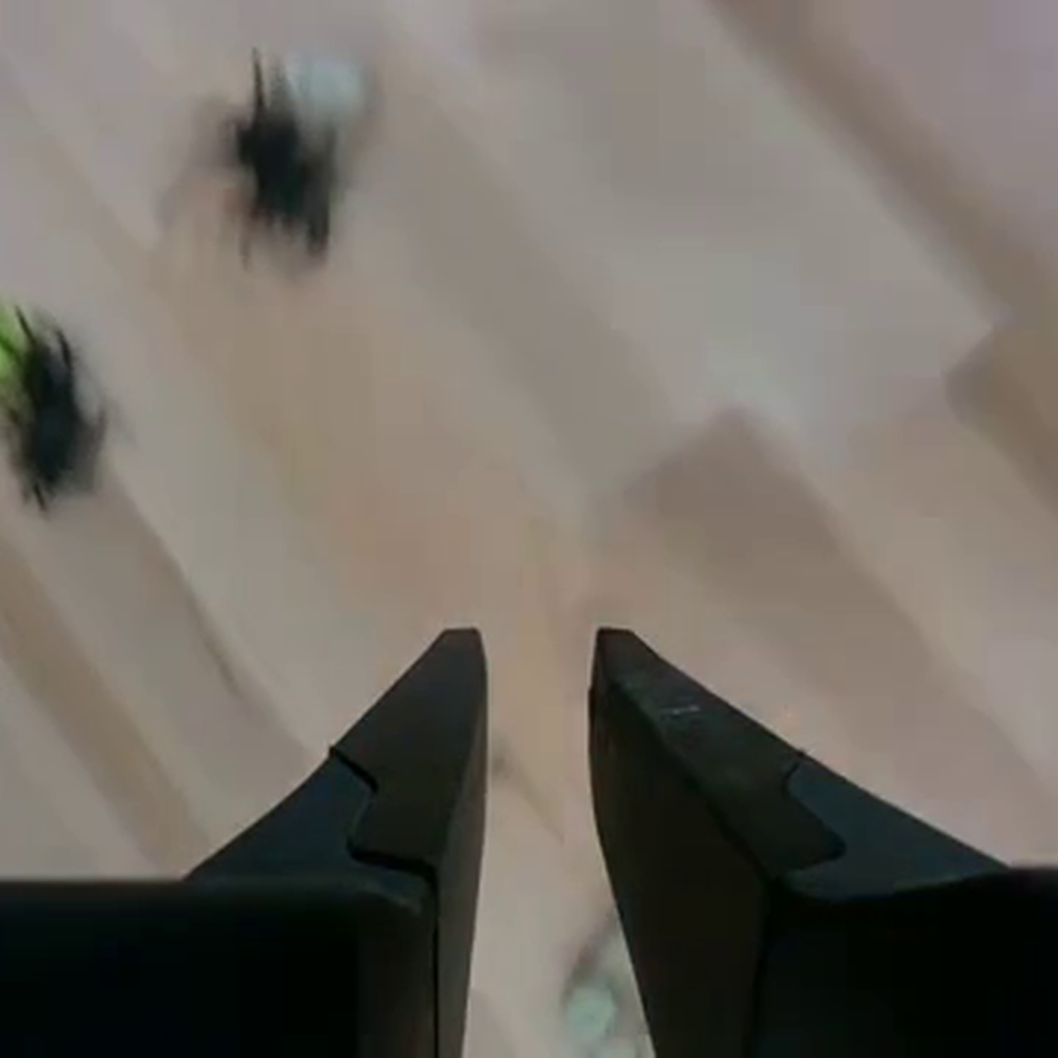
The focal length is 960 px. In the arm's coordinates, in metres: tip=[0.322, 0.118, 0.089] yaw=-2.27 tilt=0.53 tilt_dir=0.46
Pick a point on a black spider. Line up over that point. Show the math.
Black spider: at (283, 157)
Where the gripper would land: (738, 553)
Offset right in the image: about -0.103 m
Offset up in the image: about 0.082 m
Image right, in the arm's axes = (cos(yaw), sin(yaw)) = (cos(-2.27), sin(-2.27)) = (-0.644, -0.765)
Image up, in the arm's axes = (-sin(yaw), cos(yaw)) = (0.765, -0.644)
Move = offset right * image right + offset up * image up = -0.103 * (-0.644, -0.765) + 0.082 * (0.765, -0.644) = (0.129, 0.026) m
Goal = tip + move = (0.322, 0.118) + (0.129, 0.026) = (0.451, 0.144) m
Distance to move = sqrt(0.129^2 + 0.026^2) = 0.132 m
Lined up before the move (within 0.02 m)? 0.132 >= 0.02, so no
